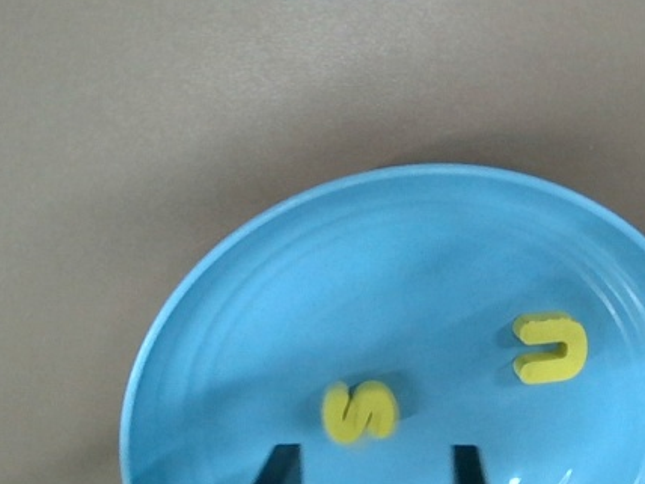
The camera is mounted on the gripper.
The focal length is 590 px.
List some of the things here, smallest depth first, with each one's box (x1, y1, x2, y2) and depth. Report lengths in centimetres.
- yellow foam letter: [321, 380, 399, 445]; 19.3 cm
- yellow foam letter: [514, 312, 588, 384]; 19.6 cm

